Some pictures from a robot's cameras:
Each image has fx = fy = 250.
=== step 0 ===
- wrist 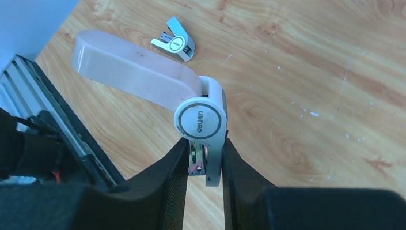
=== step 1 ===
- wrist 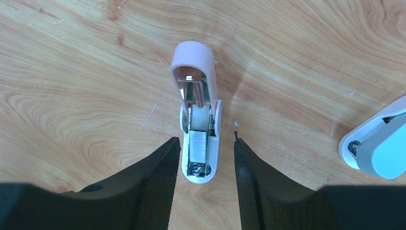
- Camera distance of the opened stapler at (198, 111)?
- 0.172 meters
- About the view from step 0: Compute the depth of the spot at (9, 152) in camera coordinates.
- 0.324 meters
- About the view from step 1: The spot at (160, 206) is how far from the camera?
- 0.099 meters
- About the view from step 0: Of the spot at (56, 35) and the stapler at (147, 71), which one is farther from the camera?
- the spot at (56, 35)
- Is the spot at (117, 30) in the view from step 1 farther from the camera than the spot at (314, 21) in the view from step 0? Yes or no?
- no
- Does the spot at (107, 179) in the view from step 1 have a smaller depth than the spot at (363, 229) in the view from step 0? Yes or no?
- no
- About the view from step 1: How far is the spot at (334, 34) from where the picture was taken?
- 0.178 meters
